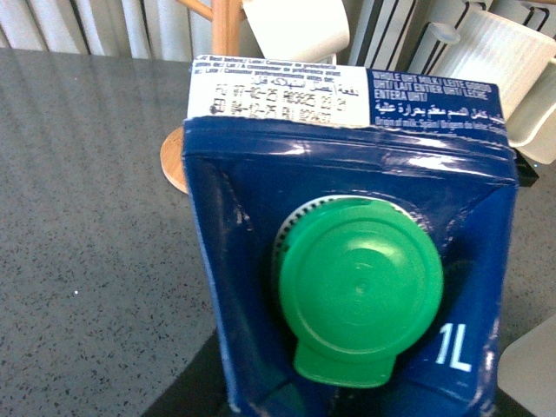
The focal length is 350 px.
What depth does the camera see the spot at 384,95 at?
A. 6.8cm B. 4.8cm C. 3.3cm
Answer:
A. 6.8cm
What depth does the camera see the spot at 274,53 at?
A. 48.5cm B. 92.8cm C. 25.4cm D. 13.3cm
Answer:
C. 25.4cm
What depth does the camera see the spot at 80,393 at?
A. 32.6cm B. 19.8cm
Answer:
B. 19.8cm
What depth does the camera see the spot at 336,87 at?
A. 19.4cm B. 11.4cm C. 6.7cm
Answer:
C. 6.7cm
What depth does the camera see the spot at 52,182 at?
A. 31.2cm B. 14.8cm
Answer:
A. 31.2cm
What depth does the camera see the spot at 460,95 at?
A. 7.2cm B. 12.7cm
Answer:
A. 7.2cm
